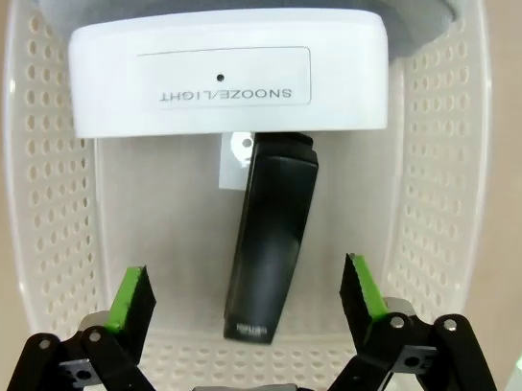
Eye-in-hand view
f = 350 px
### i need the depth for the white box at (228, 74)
4.9 inches.

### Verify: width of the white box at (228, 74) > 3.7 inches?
No.

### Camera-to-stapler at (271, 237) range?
6.4 inches.

